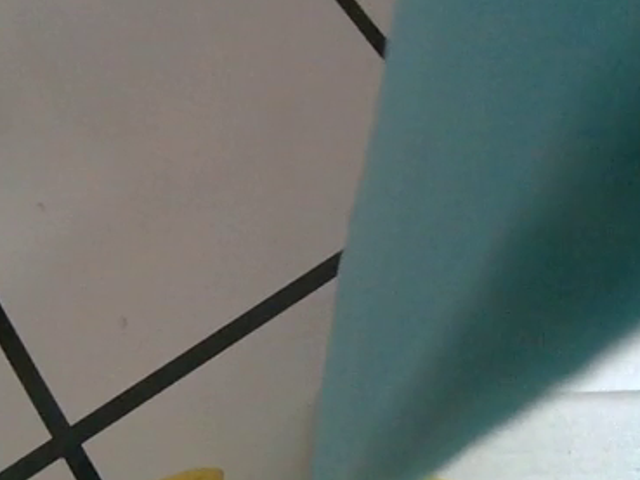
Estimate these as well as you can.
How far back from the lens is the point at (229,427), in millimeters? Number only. 129
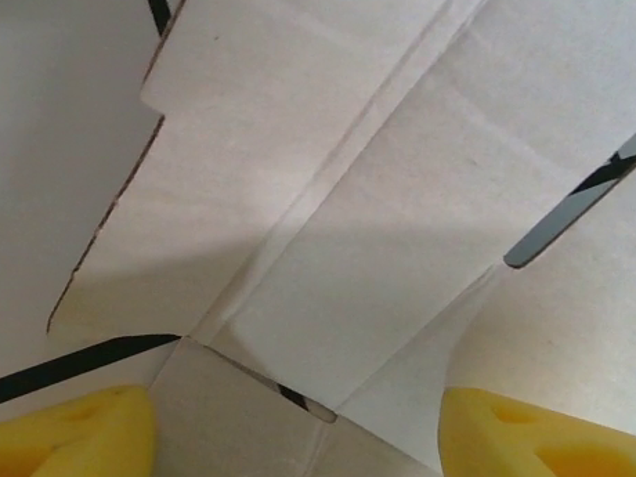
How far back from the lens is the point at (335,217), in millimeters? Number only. 76
